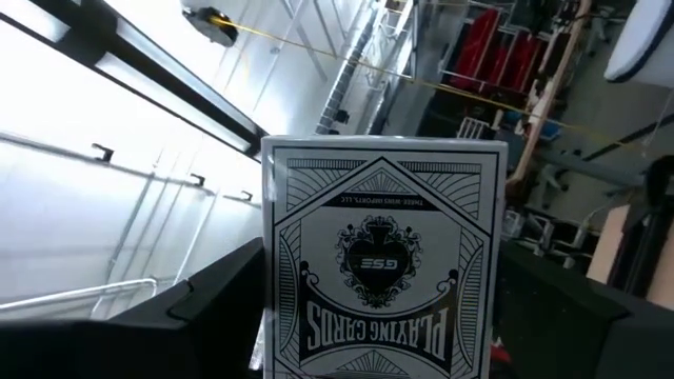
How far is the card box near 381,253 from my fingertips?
1.3 cm
